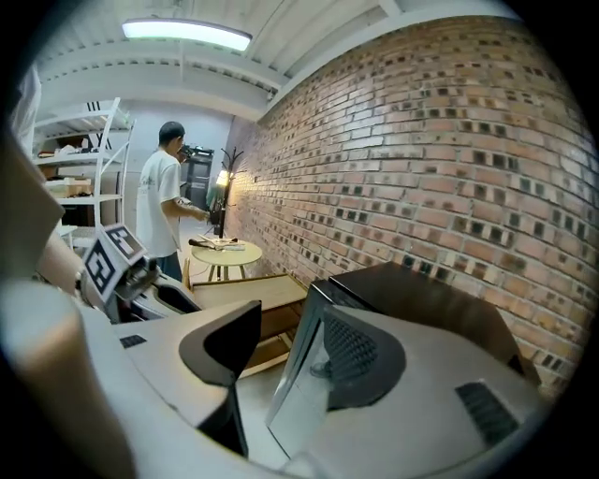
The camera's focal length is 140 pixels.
Depth to the spot at [269, 238], please.

1.39 metres

Quick check: how far is the spot at [269, 238] from the spot at [328, 169]?

0.88 metres

Please report how much more distance separates the camera from the spot at [321, 139] than from the spot at [175, 283].

0.63 metres

How far is the spot at [218, 160] to the spot at [237, 212]?

3.20 metres

Find the depth of the spot at [218, 160].

4.26 metres

Find the real distance, not the image one, between the spot at [175, 283] and the spot at [321, 139].

1.02 metres

For this image, determine the depth of the spot at [328, 169].

0.78 metres

